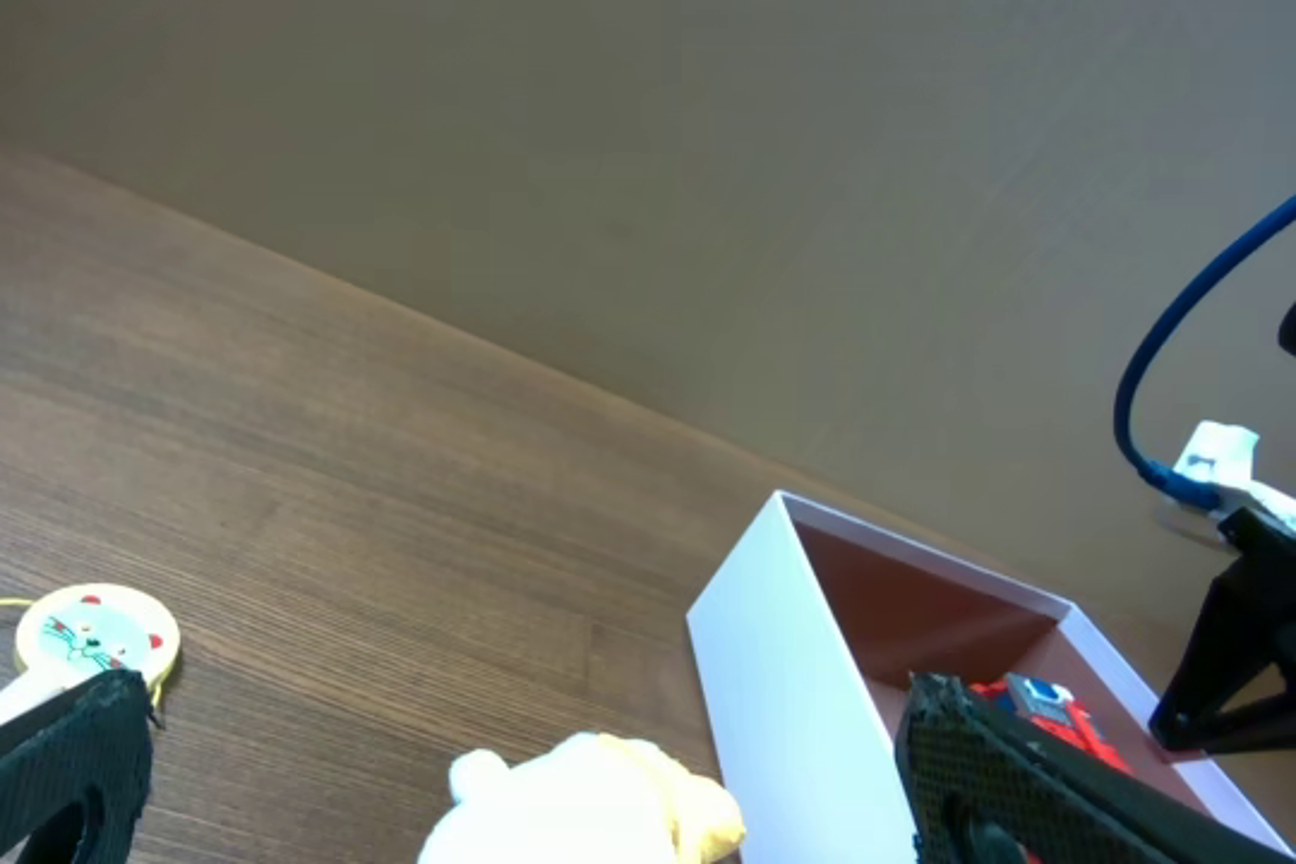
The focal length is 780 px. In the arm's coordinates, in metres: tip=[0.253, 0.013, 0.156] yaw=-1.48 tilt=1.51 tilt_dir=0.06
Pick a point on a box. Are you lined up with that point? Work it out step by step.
Box: at (889, 625)
Spot straight below the gripper: below the image
Offset right in the image ≈ 0.264 m
Offset up in the image ≈ 0.246 m
Image right, in the arm's axes = (cos(yaw), sin(yaw)) = (cos(-1.48), sin(-1.48)) = (0.091, -0.996)
Image up, in the arm's axes = (-sin(yaw), cos(yaw)) = (0.996, 0.091)
Move = offset right × image right + offset up × image up = 0.264 × (0.091, -0.996) + 0.246 × (0.996, 0.091) = (0.269, -0.241) m
Target = tip + move = (0.253, 0.013) + (0.269, -0.241) = (0.522, -0.228) m
Length of the move = √(0.269² + (-0.241)²) = 0.361 m
Lined up (within 0.02 m)? 0.361 ≥ 0.02, so no
